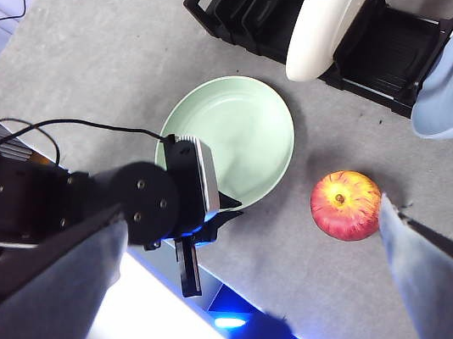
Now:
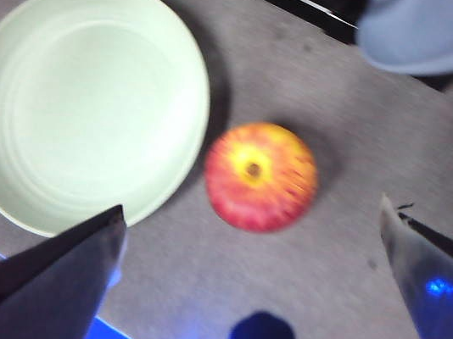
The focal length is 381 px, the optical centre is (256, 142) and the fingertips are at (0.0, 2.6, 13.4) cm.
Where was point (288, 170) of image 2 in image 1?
[361, 198]
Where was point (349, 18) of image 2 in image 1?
[408, 102]
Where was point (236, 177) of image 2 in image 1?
[329, 203]
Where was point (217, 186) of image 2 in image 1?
[317, 208]
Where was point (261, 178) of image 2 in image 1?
[344, 203]
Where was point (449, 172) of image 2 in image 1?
out of view
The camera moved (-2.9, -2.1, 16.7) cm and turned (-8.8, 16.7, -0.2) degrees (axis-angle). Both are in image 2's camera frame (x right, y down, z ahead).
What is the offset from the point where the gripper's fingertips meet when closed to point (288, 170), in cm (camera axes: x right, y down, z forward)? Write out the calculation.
Same point in image 1: (361, 198)
Lens distortion: small
With the camera's turn undone = (361, 198) rotated by (8.8, -16.7, 0.2) degrees = (247, 138)
Disparity in x = 247 - 288 = -41 px
Pixels from centre = 247 - 256 = -9 px
Depth = (focal length * move right - pixels from centre * move ahead) / disparity = (381 * (-2.9) - (-9) * 16.7) / (-41) = (-1104.9 - (-150.3)) / (-41) = -954.6 / (-41) = 23.3 cm
Right of the camera = (x - centre x) * depth / focal length = (288 - 256) * 23.3 / 381 = 2.0 cm
Down from the camera = (y - centre y) * depth / focal length = (170 - 142) * 23.3 / 381 = 1.7 cm
Offset = (right, down, depth) - fingertips = (2.0, 1.7, 23.3) - (0.0, 2.6, 13.4) = (2.0, -0.9, 9.9) cm
Between the fingers? no
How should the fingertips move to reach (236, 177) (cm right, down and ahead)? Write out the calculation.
Same point in image 1: (329, 203)
Lens distortion: small
With the camera's turn undone = (329, 203) rotated by (8.8, -16.7, 0.2) degrees = (216, 143)
Disparity in y = 143 - 177 = -34 px
Pixels from centre = 143 - 142 = 1 px
Depth = (focal length * move down - pixels from centre * move ahead) / disparity = (381 * (-2.1) - 1 * 16.7) / (-34) = (-800.1 - 16.7) / (-34) = -816.8 / (-34) = 24.0 cm
Right of the camera = (x - centre x) * depth / focal length = (236 - 256) * 24.0 / 381 = -1.3 cm
Down from the camera = (y - centre y) * depth / focal length = (177 - 142) * 24.0 / 381 = 2.2 cm
Offset = (right, down, depth) - fingertips = (-1.3, 2.2, 24.0) - (0.0, 2.6, 13.4) = (-1.3, -0.4, 10.6) cm
Between the fingers? no
